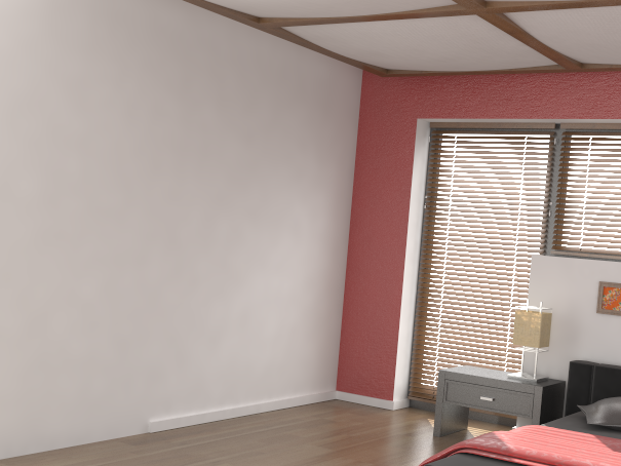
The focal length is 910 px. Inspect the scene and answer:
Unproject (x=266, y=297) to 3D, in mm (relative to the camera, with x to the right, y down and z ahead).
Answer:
(-289, 425, 6048)

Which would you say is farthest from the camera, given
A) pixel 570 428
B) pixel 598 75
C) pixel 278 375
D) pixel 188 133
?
pixel 278 375

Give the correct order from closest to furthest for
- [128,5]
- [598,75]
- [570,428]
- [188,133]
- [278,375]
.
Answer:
[570,428]
[128,5]
[188,133]
[598,75]
[278,375]

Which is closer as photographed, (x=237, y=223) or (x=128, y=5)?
(x=128, y=5)

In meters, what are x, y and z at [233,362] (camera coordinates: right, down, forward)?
(-0.49, 0.83, 5.82)

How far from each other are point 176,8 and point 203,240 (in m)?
1.34

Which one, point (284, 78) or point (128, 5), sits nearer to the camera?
point (128, 5)

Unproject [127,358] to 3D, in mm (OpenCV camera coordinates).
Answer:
(-1004, 695, 5094)

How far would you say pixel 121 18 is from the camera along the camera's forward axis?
16.1ft

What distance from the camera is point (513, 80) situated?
609 centimetres

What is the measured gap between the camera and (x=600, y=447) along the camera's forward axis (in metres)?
4.10

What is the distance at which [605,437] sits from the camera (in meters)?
4.28

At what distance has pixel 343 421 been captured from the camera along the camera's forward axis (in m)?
5.96

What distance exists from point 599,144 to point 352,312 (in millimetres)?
2155

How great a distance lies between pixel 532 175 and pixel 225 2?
2.51m

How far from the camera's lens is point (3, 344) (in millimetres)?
4452

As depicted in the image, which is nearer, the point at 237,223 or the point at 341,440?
the point at 341,440

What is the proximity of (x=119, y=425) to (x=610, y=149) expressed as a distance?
3.50 m

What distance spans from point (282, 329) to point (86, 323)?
1.69 metres

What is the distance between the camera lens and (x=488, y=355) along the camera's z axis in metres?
6.29

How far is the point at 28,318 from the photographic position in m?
4.56

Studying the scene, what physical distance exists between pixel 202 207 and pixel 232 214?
0.27m

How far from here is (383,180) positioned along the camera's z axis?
665 centimetres
